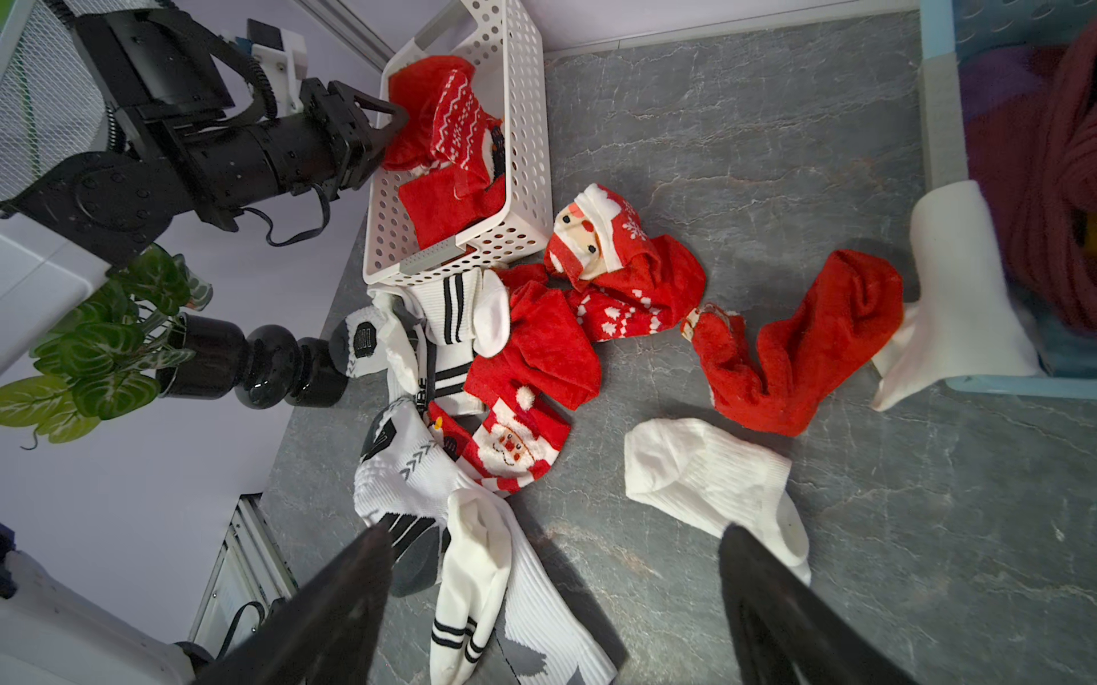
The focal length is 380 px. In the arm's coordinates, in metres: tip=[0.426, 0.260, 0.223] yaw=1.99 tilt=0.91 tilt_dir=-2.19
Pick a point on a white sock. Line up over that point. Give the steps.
White sock: at (707, 474)
Going straight down, the gripper lands at: (711, 494)
Error right in the image: about -0.001 m
Error up in the image: about 0.012 m
Image right, in the arm's axes = (cos(yaw), sin(yaw)) = (cos(1.99), sin(1.99)) = (-0.407, 0.913)
Image up, in the arm's axes = (-sin(yaw), cos(yaw)) = (-0.913, -0.407)
Move = error right * image right + error up * image up = -0.001 * (-0.407, 0.913) + 0.012 * (-0.913, -0.407) = (-0.011, -0.006) m
Target = tip + move = (0.426, 0.260) + (-0.011, -0.006) = (0.415, 0.254) m
Distance to move = sqrt((-0.011)^2 + (-0.006)^2) = 0.013 m
Lined up before moving (within 0.02 m)? 0.013 < 0.02, so yes
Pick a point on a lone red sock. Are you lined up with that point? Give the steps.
Lone red sock: at (819, 343)
Going straight down, the gripper lands at: (711, 494)
Error right in the image: about 0.070 m
Error up in the image: about 0.078 m
Image right, in the arm's axes = (cos(yaw), sin(yaw)) = (cos(1.99), sin(1.99)) = (-0.407, 0.913)
Image up, in the arm's axes = (-sin(yaw), cos(yaw)) = (-0.913, -0.407)
Move = error right * image right + error up * image up = 0.070 * (-0.407, 0.913) + 0.078 * (-0.913, -0.407) = (-0.100, 0.032) m
Target = tip + move = (0.426, 0.260) + (-0.100, 0.032) = (0.326, 0.292) m
Distance to move = sqrt((-0.100)^2 + 0.032^2) = 0.105 m
Lined up (within 0.02 m)? 0.105 >= 0.02, so no
